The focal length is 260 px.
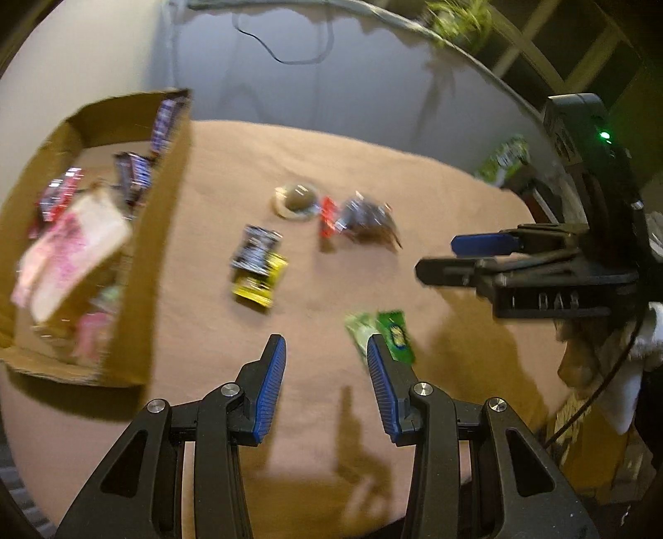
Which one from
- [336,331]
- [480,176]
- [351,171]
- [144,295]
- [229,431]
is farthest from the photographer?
[480,176]

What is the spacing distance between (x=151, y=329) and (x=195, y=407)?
4.21 inches

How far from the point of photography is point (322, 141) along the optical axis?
28.3 cm

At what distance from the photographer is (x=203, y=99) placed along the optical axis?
1.687 ft

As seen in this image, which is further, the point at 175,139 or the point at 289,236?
the point at 289,236

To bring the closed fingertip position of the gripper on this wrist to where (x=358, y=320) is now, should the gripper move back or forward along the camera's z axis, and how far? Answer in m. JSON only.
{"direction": "forward", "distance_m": 0.065}

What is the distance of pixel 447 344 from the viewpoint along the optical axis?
0.695 ft

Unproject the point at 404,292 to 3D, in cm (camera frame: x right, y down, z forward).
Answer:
(7.0, 1.7, 22.2)

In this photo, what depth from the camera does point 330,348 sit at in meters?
0.179

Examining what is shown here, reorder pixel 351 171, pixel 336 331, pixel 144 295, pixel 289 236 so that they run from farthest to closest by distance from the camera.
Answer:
pixel 351 171 > pixel 289 236 > pixel 336 331 > pixel 144 295

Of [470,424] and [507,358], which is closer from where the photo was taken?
[470,424]

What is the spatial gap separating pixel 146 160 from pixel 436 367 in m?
0.322

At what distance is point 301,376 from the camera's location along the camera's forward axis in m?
0.164

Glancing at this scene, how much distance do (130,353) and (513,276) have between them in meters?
0.197

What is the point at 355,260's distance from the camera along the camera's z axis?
8.70 inches

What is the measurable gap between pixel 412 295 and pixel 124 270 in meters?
0.221

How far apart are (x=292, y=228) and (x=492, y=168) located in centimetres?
92.0

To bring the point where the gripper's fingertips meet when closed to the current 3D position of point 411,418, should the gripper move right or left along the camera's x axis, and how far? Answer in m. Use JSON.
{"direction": "right", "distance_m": 0.026}

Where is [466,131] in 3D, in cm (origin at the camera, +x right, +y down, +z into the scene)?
(48.7, -49.5, 68.5)

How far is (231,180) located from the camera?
0.712 feet

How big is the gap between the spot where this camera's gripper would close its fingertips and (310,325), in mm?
54

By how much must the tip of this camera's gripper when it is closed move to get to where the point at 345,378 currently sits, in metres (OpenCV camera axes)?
(0.013, 0.040, 0.041)

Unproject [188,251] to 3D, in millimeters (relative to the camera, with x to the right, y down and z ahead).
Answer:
(-108, -18, 176)

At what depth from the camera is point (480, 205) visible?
0.342m

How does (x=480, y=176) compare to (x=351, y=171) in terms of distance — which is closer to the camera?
(x=351, y=171)

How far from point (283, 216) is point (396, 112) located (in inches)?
25.72

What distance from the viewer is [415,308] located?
0.218 metres
